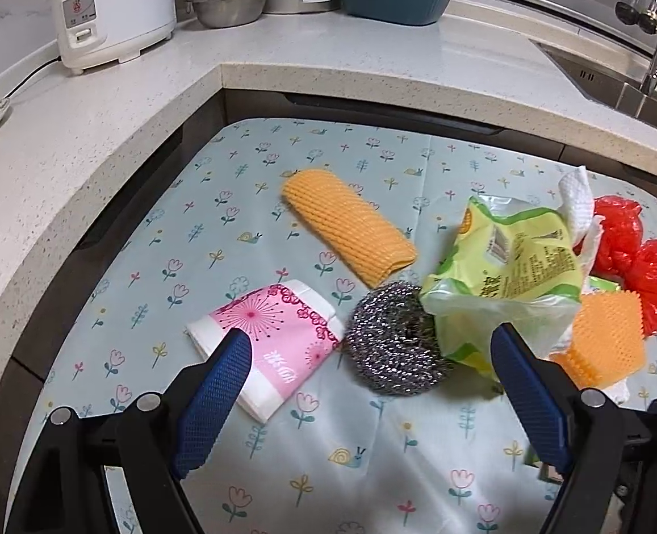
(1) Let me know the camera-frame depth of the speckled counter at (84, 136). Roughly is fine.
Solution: 29 cm
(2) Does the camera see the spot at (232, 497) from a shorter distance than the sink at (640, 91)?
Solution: Yes
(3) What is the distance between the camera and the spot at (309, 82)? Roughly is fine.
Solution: 41 cm
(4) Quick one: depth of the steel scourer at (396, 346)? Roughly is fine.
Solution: 20 cm
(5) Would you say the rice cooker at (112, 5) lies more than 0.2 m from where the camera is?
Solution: Yes
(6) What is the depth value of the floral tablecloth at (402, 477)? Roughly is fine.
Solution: 18 cm
